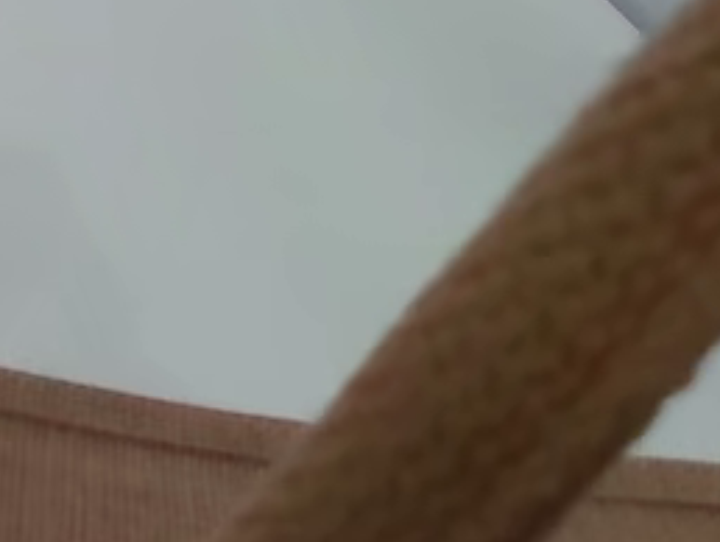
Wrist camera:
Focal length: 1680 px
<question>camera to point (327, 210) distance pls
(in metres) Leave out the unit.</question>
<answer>0.436</answer>
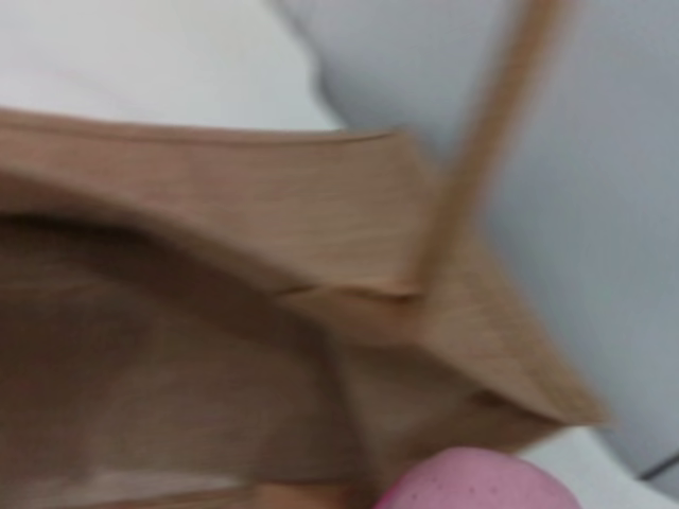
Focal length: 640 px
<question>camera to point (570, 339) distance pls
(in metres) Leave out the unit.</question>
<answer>0.379</answer>
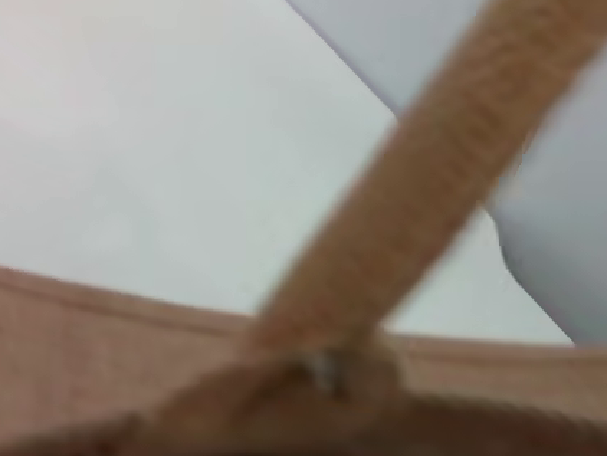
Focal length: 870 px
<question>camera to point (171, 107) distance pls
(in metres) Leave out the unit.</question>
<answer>0.494</answer>
